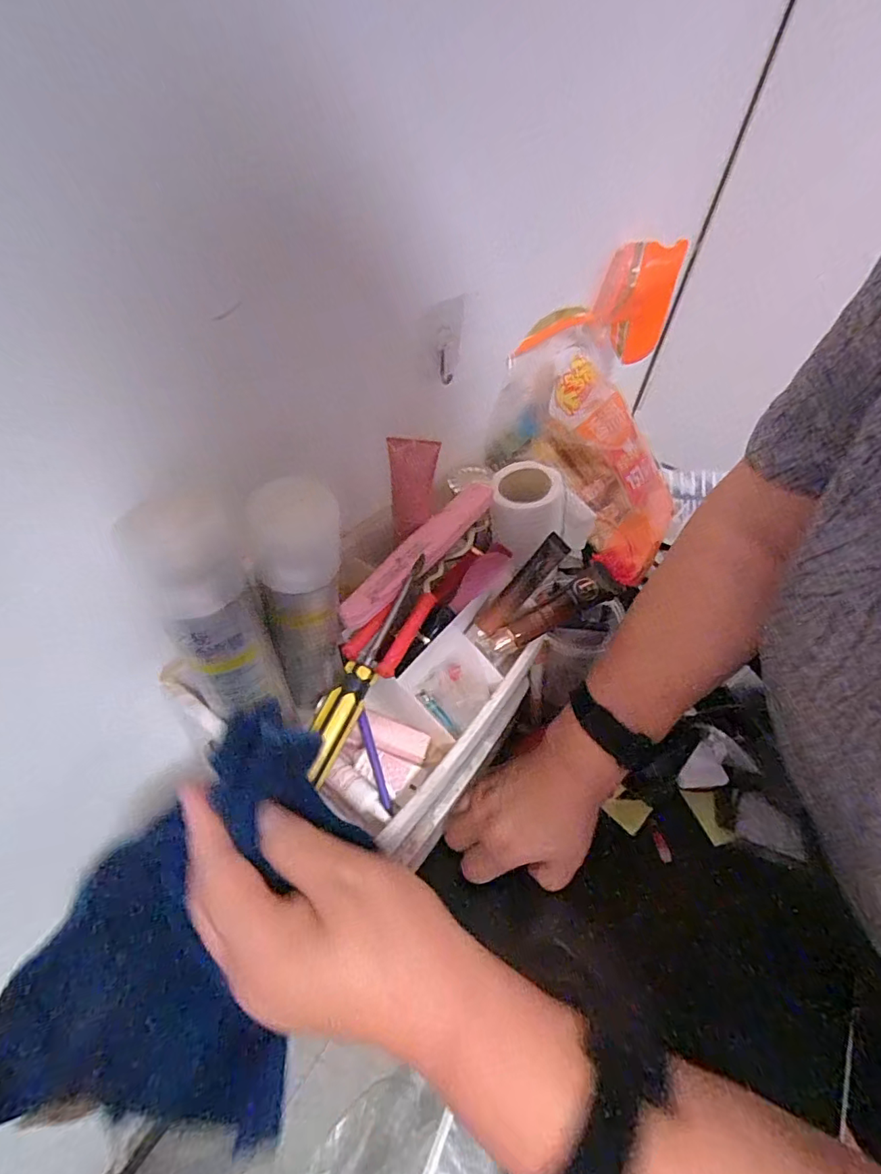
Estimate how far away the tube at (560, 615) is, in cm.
38.6
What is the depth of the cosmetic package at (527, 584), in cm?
38.6
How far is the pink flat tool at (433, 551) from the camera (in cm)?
38.5
